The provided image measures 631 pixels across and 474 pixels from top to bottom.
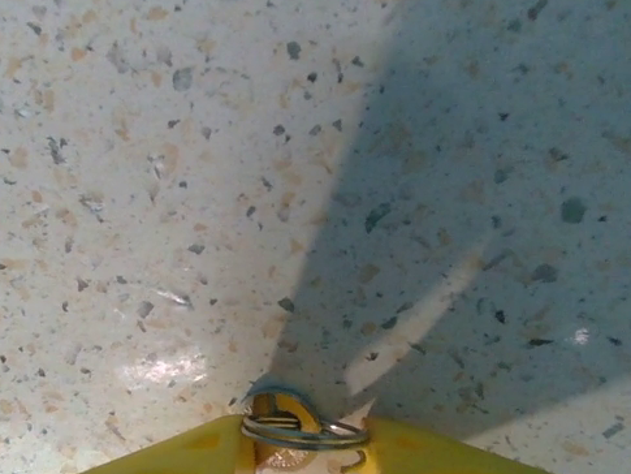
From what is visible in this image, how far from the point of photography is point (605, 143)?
7.3 centimetres

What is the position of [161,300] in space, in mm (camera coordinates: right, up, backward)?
(-27, -11, -89)

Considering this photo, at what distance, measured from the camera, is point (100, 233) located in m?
0.09

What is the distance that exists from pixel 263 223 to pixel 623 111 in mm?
54

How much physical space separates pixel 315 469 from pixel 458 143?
0.06 meters

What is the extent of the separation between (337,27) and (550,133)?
34 millimetres

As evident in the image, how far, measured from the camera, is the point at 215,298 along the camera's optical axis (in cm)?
8.7

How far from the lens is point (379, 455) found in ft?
0.25

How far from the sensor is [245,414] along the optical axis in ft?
0.30

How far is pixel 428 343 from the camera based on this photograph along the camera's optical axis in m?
0.08

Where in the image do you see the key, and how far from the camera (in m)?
(294,423), 0.089 m

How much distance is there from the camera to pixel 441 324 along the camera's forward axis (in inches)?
3.26

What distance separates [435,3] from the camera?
7.1 centimetres

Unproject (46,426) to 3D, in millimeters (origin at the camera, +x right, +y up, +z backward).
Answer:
(-55, -39, -101)

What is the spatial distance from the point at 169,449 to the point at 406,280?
0.04 m
